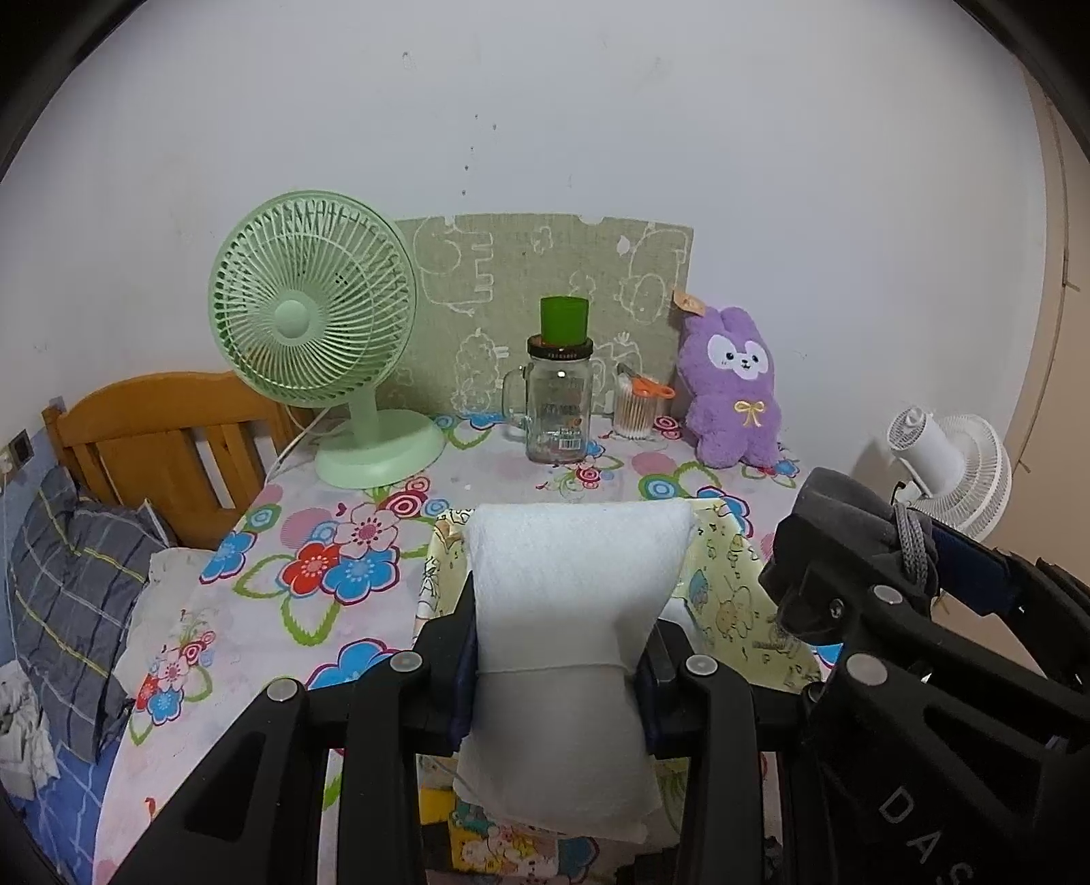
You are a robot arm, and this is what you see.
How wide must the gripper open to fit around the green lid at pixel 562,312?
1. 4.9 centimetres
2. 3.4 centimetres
1
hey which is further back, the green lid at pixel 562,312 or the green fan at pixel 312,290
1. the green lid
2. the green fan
1
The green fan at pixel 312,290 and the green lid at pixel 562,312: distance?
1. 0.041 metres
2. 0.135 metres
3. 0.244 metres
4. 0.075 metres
3
